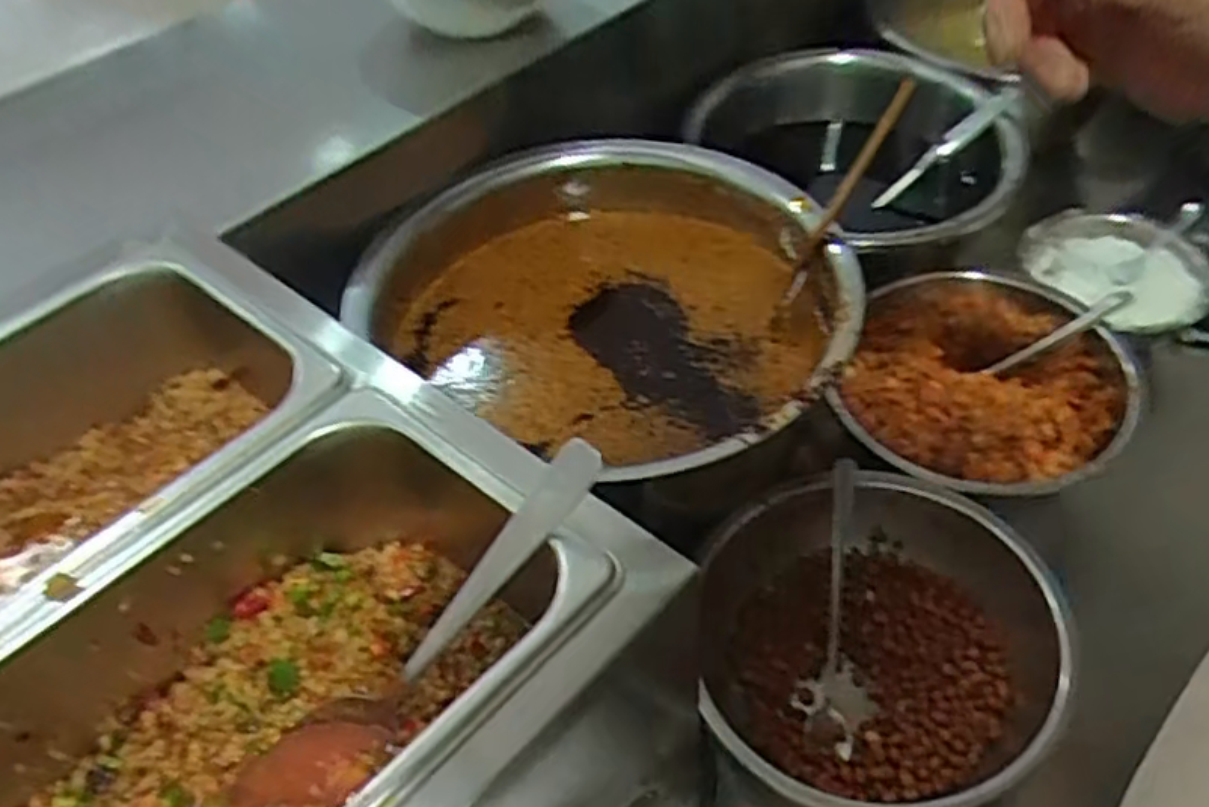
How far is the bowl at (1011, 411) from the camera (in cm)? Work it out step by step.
Endpoints: (826, 390), (1142, 390)
Actual span ≈ 21.7 cm
Apparent span = 1142 - 826 = 316 px
Focal length ≈ 920 px
Depth = focal length · actual span / apparent span = 920 · 21.7 / 316 = 63.2 cm
